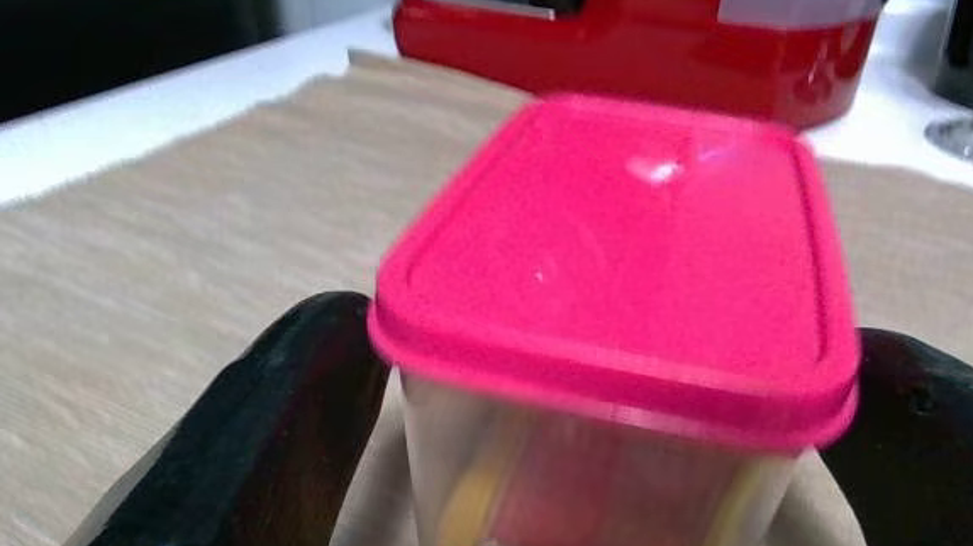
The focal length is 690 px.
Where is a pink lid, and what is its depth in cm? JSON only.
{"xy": [631, 263], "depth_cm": 9.3}
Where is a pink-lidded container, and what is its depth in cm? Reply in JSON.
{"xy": [612, 314], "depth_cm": 8.1}
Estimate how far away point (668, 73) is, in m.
0.340
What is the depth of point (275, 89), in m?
0.364
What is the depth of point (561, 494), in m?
0.090
